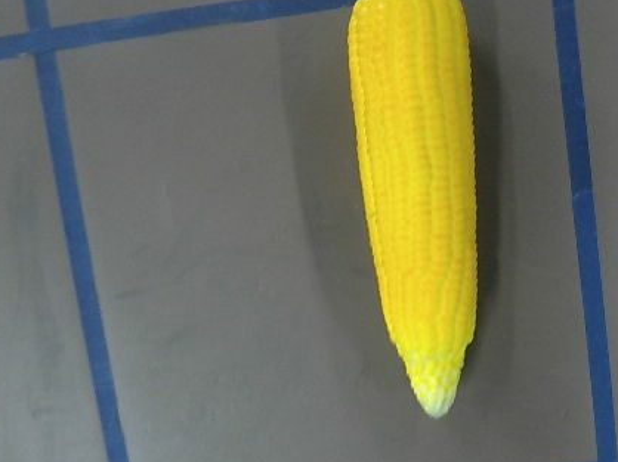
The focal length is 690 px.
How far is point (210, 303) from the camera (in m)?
0.323
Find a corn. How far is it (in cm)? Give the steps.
Position in the image: (407, 36)
Opposite edges: (364, 195), (474, 188)
Apparent span = sqrt((474 - 364)**2 + (195 - 188)**2) = 110 px
Physical span ~ 4.5 cm
Distance from the camera = focal length * physical span / apparent span = 690 * 4.5 / 110 = 28.2 cm
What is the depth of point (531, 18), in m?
0.304
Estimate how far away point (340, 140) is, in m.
0.312
